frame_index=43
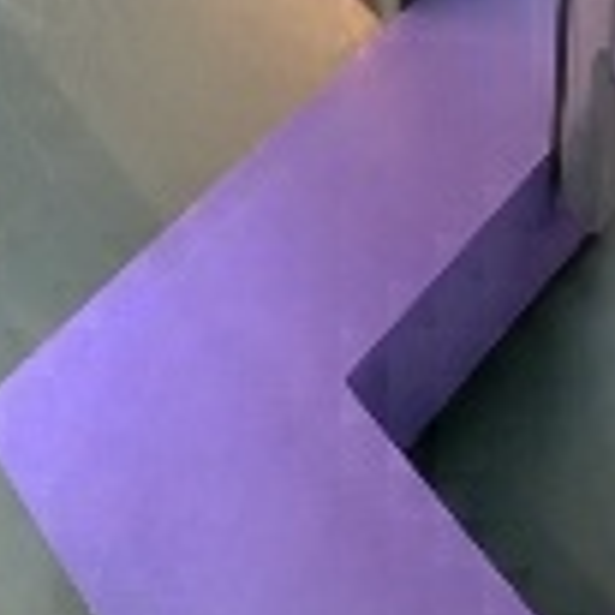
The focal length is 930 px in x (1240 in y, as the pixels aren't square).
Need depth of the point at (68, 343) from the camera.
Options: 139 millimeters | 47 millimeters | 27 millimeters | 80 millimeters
139 millimeters
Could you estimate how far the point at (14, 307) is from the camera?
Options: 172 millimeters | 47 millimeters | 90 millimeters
172 millimeters
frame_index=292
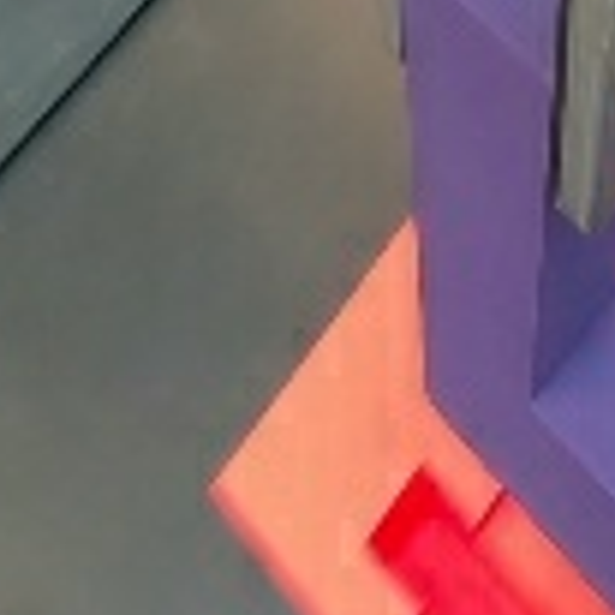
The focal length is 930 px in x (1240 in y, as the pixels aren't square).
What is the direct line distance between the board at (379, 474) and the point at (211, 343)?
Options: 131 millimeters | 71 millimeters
131 millimeters
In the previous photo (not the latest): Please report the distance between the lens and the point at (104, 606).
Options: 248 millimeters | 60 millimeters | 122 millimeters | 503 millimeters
122 millimeters
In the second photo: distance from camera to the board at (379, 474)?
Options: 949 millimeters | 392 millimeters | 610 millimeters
392 millimeters
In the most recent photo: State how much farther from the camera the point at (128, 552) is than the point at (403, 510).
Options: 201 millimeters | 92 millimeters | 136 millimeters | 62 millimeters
62 millimeters
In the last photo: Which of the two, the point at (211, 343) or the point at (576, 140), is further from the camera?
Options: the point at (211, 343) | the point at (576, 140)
the point at (211, 343)
